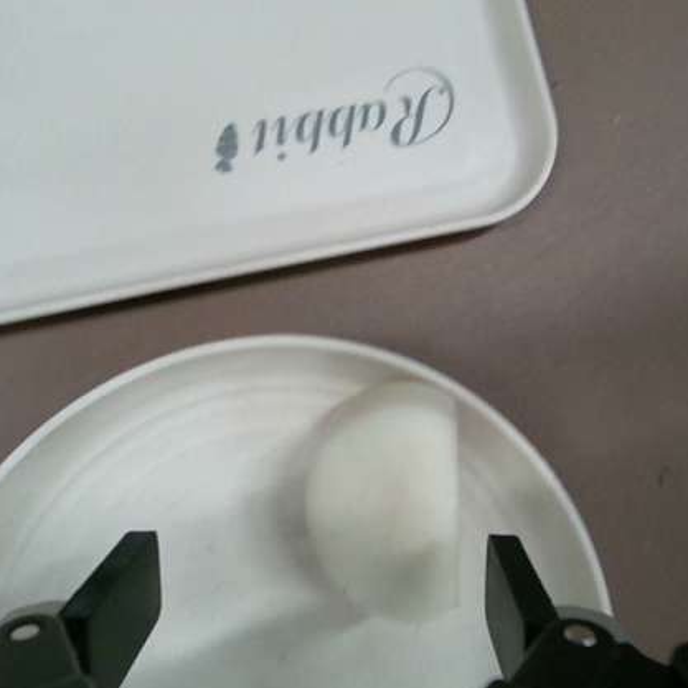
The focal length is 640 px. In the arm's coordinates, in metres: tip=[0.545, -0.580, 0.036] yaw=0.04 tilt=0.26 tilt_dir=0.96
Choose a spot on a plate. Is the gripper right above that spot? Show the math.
Plate: pixel (160, 480)
Going straight down, the gripper lands at: (314, 559)
Offset right in the picture ≈ -0.046 m
Offset up in the picture ≈ 0.024 m
Picture right, in the arm's axes = (cos(yaw), sin(yaw)) = (cos(0.04), sin(0.04)) = (0.999, 0.040)
Picture up, in the arm's axes = (-sin(yaw), cos(yaw)) = (-0.040, 0.999)
Move = offset right · picture right + offset up · picture up = -0.046 · (0.999, 0.040) + 0.024 · (-0.040, 0.999) = (-0.047, 0.022) m
Goal = tip + move = (0.545, -0.580) + (-0.047, 0.022) = (0.498, -0.558) m
Length of the move = √((-0.047)² + 0.022²) = 0.052 m
Lined up (within 0.02 m)? 0.052 ≥ 0.02, so no
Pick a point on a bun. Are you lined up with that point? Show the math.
Bun: pixel (390, 497)
Going straight down, the gripper lands at: (314, 559)
Offset right in the picture ≈ 0.020 m
Offset up in the picture ≈ 0.019 m
Picture right, in the arm's axes = (cos(yaw), sin(yaw)) = (cos(0.04), sin(0.04)) = (0.999, 0.040)
Picture up, in the arm's axes = (-sin(yaw), cos(yaw)) = (-0.040, 0.999)
Move = offset right · picture right + offset up · picture up = 0.020 · (0.999, 0.040) + 0.019 · (-0.040, 0.999) = (0.019, 0.020) m
Goal = tip + move = (0.545, -0.580) + (0.019, 0.020) = (0.564, -0.560) m
Length of the move = √(0.019² + 0.020²) = 0.028 m
Lined up (within 0.02 m)? 0.028 ≥ 0.02, so no
